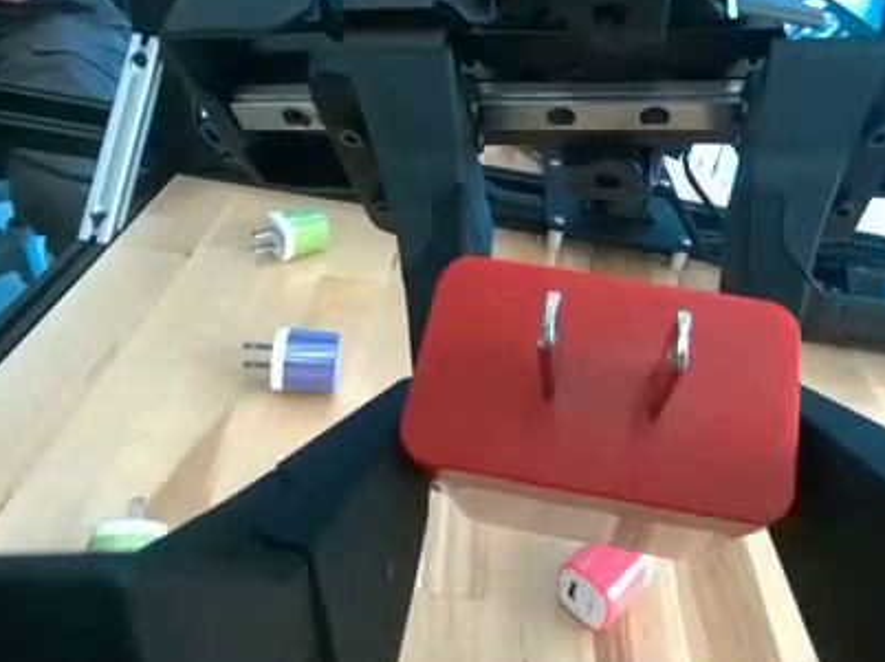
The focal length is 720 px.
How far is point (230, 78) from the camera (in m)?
0.16
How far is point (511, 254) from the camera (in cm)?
56.6
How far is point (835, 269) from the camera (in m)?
0.59
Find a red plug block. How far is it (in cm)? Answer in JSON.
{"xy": [599, 421], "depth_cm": 8.3}
